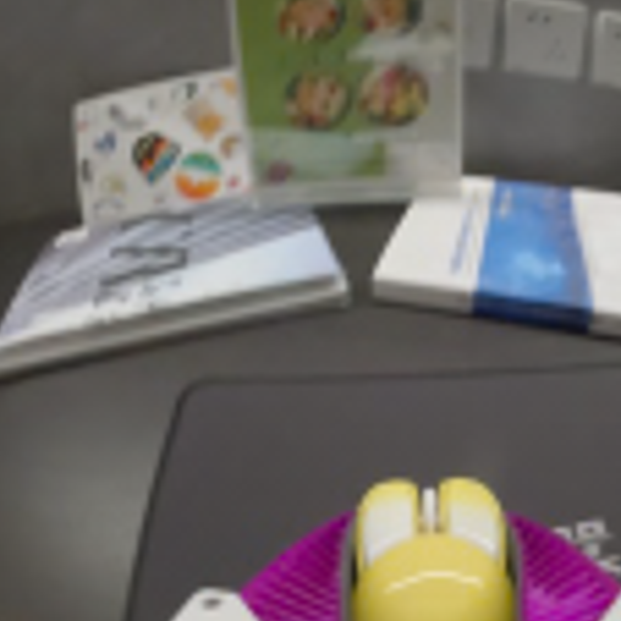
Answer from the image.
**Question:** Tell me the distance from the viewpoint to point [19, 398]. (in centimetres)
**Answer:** ~29.9 cm

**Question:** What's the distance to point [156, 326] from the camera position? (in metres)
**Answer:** ~0.330 m

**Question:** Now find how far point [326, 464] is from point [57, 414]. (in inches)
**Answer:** ~7.4 in

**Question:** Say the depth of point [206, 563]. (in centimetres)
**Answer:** ~19.0 cm

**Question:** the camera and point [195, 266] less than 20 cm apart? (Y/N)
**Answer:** N

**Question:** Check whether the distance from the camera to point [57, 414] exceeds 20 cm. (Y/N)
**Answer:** Y

